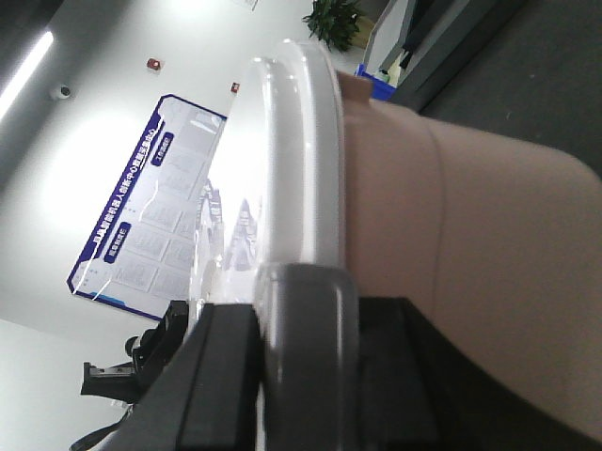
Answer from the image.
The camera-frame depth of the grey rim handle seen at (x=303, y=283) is 3.8 in.
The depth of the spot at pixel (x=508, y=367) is 5.2 in.
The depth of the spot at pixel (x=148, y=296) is 104.7 in.
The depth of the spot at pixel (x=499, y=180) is 5.6 in.
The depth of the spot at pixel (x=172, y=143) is 113.2 in.
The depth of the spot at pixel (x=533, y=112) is 22.0 in.
